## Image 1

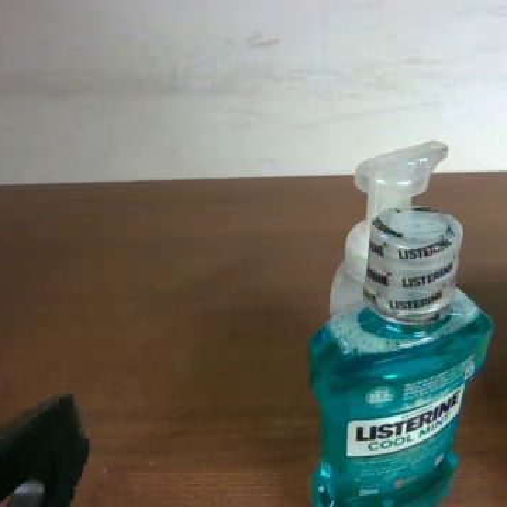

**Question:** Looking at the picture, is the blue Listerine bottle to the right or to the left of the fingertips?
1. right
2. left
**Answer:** 1. right

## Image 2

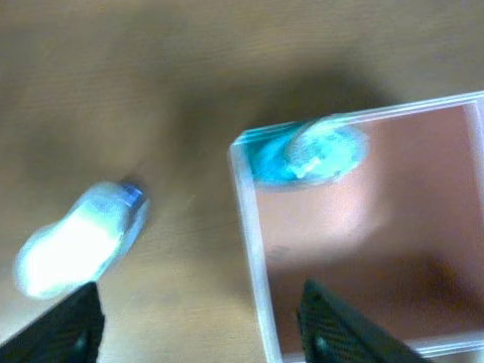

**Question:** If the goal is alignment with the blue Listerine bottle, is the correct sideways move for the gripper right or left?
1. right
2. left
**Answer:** 2. left

